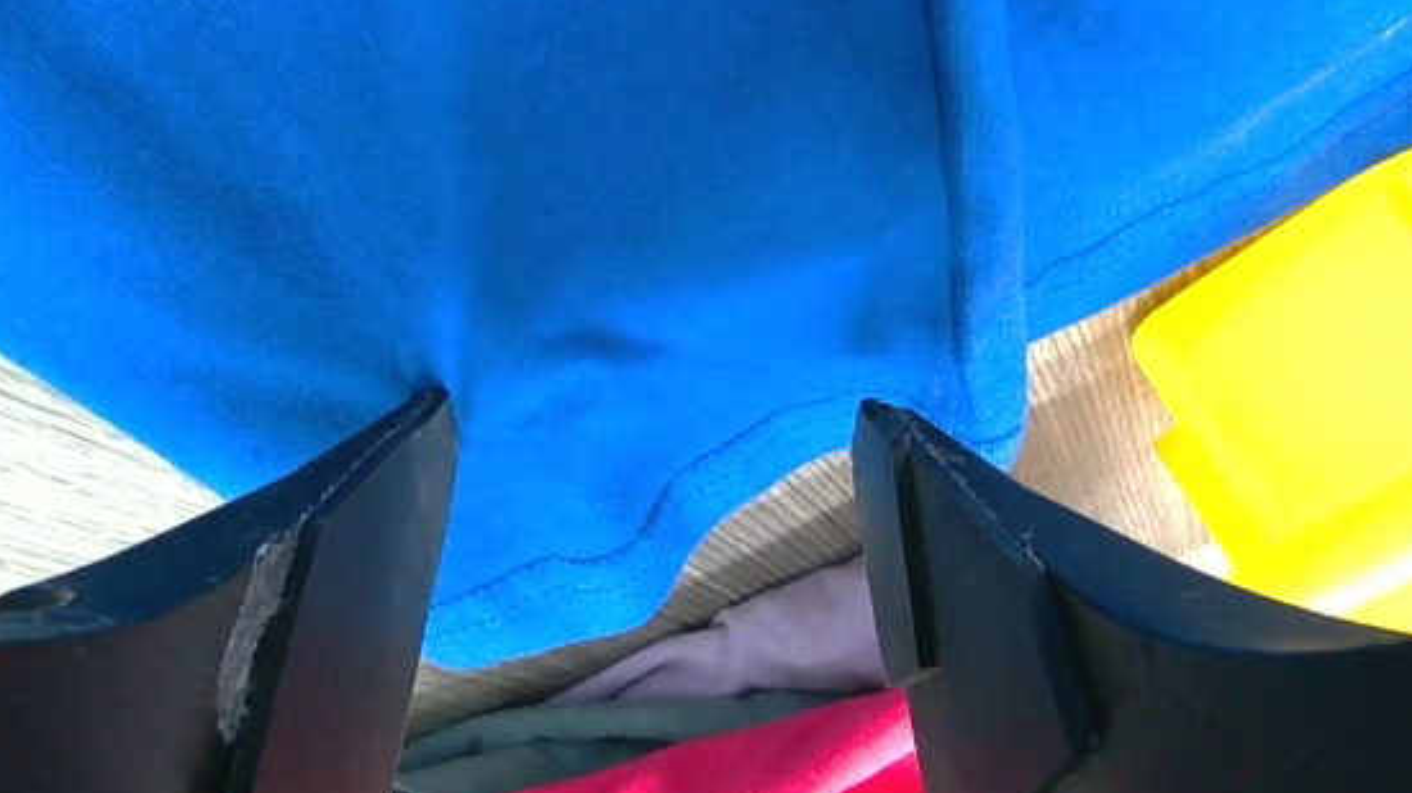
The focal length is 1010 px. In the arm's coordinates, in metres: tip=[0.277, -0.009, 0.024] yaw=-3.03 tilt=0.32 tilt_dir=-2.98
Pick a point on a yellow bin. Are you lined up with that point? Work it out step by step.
Yellow bin: at (1320, 368)
Where the gripper would land: (638, 380)
Gap right in the picture ≈ 0.109 m
Gap up in the picture ≈ -0.007 m
Picture right, in the arm's axes = (cos(yaw), sin(yaw)) = (cos(-3.03), sin(-3.03)) = (-0.994, -0.111)
Picture up, in the arm's axes = (-sin(yaw), cos(yaw)) = (0.111, -0.994)
Move = gap right × picture right + gap up × picture up = 0.109 × (-0.994, -0.111) + (-0.007) × (0.111, -0.994) = (-0.109, -0.005) m
Goal = tip + move = (0.277, -0.009) + (-0.109, -0.005) = (0.168, -0.014) m
Distance to move = √((-0.109)² + (-0.005)²) = 0.109 m
Lined up (within 0.02 m)? 0.109 ≥ 0.02, so no
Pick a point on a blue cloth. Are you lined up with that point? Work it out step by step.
Blue cloth: at (591, 55)
Where the gripper would land: (638, 380)
Gap right in the picture ≈ -0.003 m
Gap up in the picture ≈ 0.059 m
Picture right, in the arm's axes = (cos(yaw), sin(yaw)) = (cos(-3.03), sin(-3.03)) = (-0.994, -0.111)
Picture up, in the arm's axes = (-sin(yaw), cos(yaw)) = (0.111, -0.994)
Move = gap right × picture right + gap up × picture up = -0.003 × (-0.994, -0.111) + 0.059 × (0.111, -0.994) = (0.010, -0.058) m
Goal = tip + move = (0.277, -0.009) + (0.010, -0.058) = (0.287, -0.067) m
Distance to move = √(0.010² + (-0.058)²) = 0.059 m
Lined up (within 0.02 m)? 0.059 ≥ 0.02, so no
